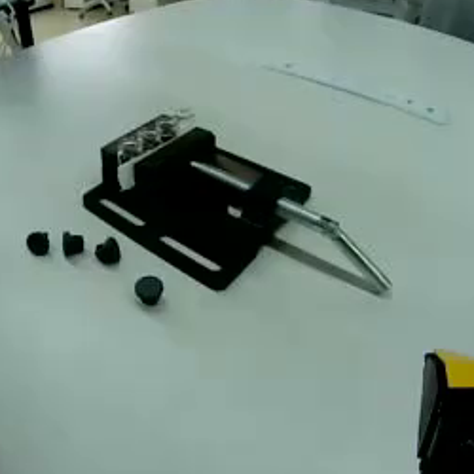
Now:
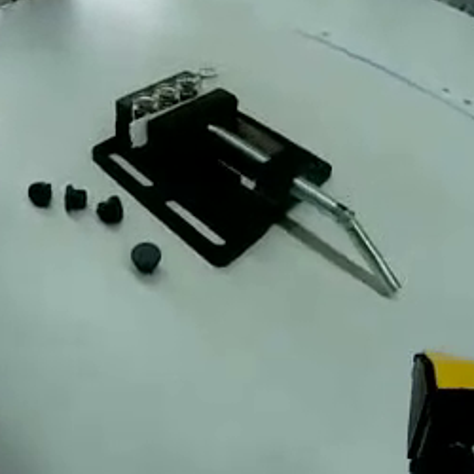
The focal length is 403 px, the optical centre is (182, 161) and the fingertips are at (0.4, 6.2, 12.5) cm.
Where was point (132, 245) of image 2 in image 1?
[134, 280]
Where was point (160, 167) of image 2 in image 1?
[149, 206]
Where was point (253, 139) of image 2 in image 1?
[233, 170]
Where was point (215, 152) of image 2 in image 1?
[200, 186]
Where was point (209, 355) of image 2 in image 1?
[219, 372]
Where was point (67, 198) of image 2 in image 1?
[65, 244]
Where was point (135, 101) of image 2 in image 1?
[120, 147]
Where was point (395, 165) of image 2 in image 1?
[370, 178]
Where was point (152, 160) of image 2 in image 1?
[140, 200]
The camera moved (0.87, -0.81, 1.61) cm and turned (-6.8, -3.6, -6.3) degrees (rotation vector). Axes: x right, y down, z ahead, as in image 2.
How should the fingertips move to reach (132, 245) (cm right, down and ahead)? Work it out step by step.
In image 1: (134, 280)
Lens distortion: too large to triangulate
Depth by eye ≈ 25.6 cm
Right of the camera ≈ -3.3 cm
Down from the camera ≈ 5.5 cm
From the fingertips = (right, down, depth) − fingertips = (-3.3, 5.5, 25.6) − (0.4, 6.2, 12.5) = (-3.7, -0.7, 13.1) cm
If I closed now, would that point be between the fingertips? no
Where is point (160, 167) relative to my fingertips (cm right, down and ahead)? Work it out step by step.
In image 1: (149, 206)
Lens distortion: small
Without the rotation = (149, 206) rotated by (6.8, 3.6, 6.3) degrees = (172, 156)
Parallax in x = 172 − 160 = 12 px
Pixels from centre = 172 − 182 = -10 px
Depth = (focal length × move right − pixels from centre × move ahead) ÷ parallax = (403 × 0.87 − (-10) × 1.61) ÷ 12 = (350.61 − (-16.1)) ÷ 12 = 366.71 ÷ 12 = 30.6 cm
Right of the camera = (x − centre x) × depth ÷ focal length = (160 − 182) × 30.6 ÷ 403 = -1.7 cm
Down from the camera = (y − centre y) × depth ÷ focal length = (167 − 161) × 30.6 ÷ 403 = 0.5 cm
From the fingertips = (right, down, depth) − fingertips = (-1.7, 0.5, 30.6) − (0.4, 6.2, 12.5) = (-2.1, -5.7, 18.1) cm
If I closed now, would that point be between the fingertips? no
